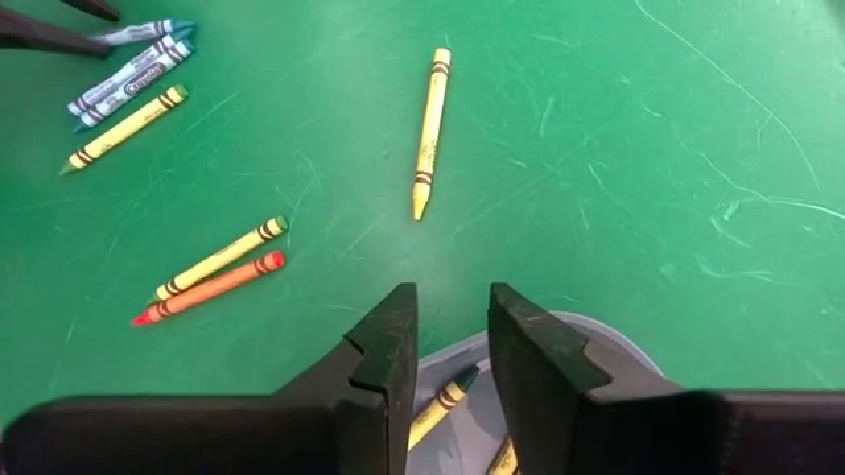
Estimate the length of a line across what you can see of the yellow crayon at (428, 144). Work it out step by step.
Real size ≈ 9.4 cm
Edges: (417, 220), (443, 47)
Size in the image = √((443 - 417)² + (220 - 47)²) = 175 px
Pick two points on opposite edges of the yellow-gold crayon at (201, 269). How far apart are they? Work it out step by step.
Real size ≈ 8.7 cm
Edges: (151, 300), (284, 221)
Size in the image = √((284 - 151)² + (300 - 221)²) = 155 px
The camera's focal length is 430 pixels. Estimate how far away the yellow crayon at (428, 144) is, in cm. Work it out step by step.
Depth = focal length × real size / size in the image = 430 × 9.4 / 175 = 23.1 cm
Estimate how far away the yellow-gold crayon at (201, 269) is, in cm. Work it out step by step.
Depth = focal length × real size / size in the image = 430 × 8.7 / 155 = 24.1 cm
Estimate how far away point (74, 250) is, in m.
0.252
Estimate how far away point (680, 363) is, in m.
0.193
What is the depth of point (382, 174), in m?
0.230
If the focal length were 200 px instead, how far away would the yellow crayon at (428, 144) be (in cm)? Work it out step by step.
Depth = focal length × real size / size in the image = 200 × 9.4 / 175 = 10.7 cm
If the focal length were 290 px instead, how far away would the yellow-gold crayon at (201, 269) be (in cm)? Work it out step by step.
Depth = focal length × real size / size in the image = 290 × 8.7 / 155 = 16.3 cm
